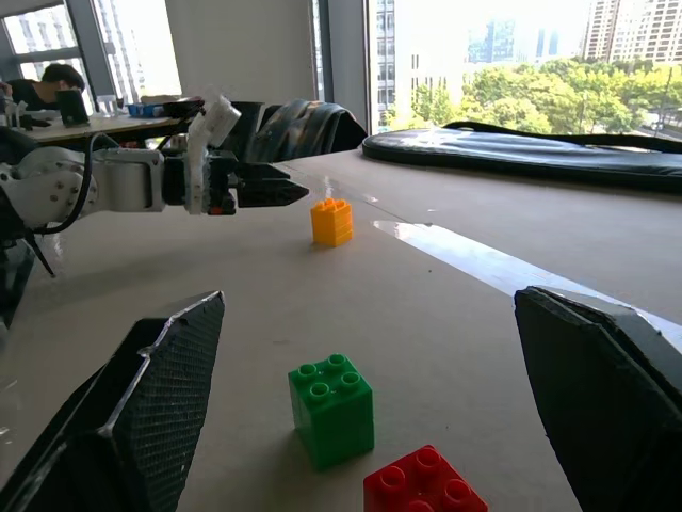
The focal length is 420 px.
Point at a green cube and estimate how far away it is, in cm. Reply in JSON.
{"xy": [330, 394], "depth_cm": 19.6}
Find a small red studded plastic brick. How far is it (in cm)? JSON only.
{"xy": [420, 482], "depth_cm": 15.0}
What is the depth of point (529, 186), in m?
0.561
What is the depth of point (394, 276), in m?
0.369
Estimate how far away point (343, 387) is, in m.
0.196
